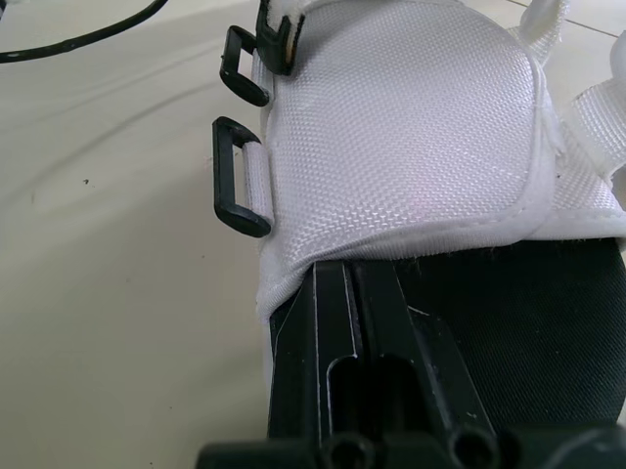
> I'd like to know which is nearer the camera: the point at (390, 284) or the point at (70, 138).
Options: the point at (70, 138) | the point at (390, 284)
the point at (390, 284)
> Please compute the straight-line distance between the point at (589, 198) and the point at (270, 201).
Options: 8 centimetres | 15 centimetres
8 centimetres
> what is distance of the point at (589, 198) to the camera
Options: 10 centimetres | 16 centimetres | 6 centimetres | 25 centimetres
10 centimetres
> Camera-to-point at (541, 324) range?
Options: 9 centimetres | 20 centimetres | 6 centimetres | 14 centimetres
9 centimetres
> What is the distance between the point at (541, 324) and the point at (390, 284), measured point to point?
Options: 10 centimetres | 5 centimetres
5 centimetres
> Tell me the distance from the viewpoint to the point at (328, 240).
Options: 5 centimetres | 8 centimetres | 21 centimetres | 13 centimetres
8 centimetres
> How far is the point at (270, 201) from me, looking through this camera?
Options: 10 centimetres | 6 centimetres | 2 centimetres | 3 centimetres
10 centimetres
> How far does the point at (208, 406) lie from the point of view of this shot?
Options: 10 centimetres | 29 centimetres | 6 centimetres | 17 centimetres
10 centimetres
